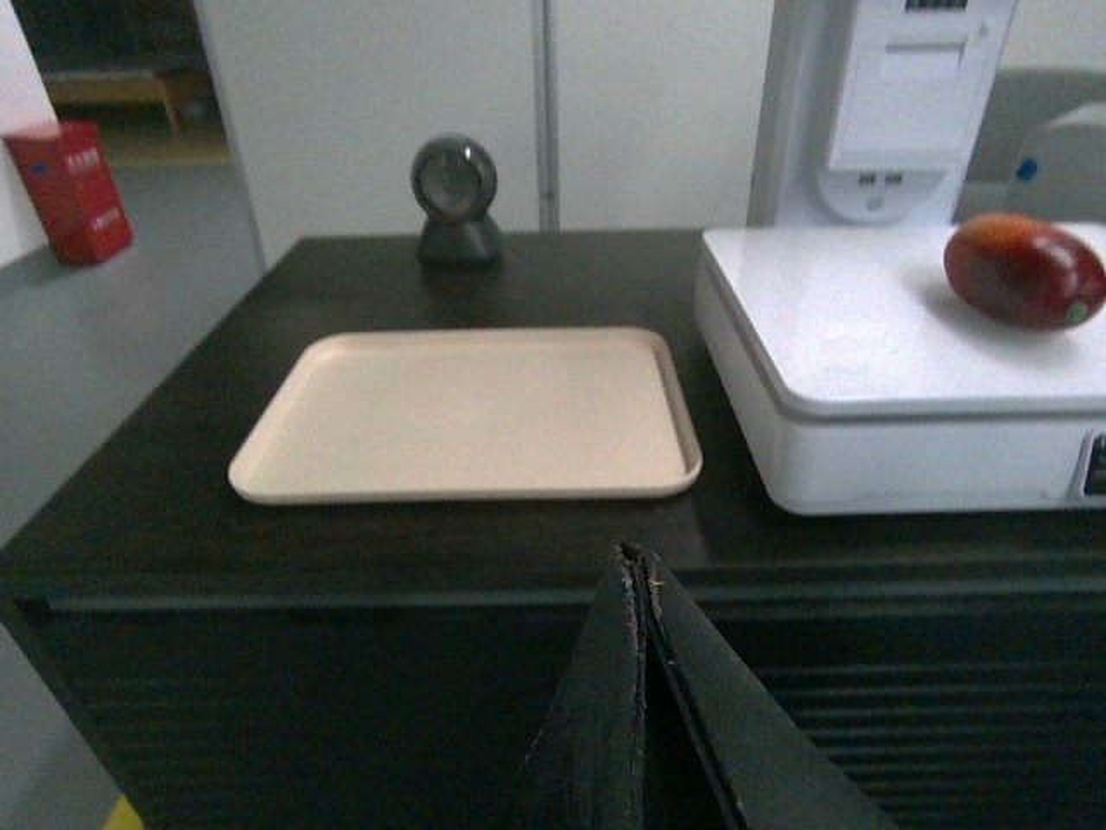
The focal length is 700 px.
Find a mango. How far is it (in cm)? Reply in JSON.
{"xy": [1023, 270], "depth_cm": 39.0}
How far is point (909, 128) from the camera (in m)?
0.58
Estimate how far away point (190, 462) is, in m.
0.47
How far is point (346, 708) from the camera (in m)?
0.42
